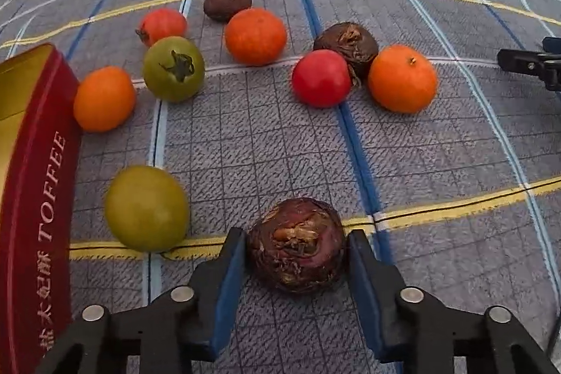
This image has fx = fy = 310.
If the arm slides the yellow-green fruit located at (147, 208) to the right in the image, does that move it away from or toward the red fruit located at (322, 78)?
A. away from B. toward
B. toward
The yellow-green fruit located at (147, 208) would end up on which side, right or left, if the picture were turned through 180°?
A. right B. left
A. right
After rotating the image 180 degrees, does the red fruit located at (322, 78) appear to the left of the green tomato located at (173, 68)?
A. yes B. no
A. yes
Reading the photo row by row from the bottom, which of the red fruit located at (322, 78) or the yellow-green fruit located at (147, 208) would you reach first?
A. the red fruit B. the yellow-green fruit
B. the yellow-green fruit
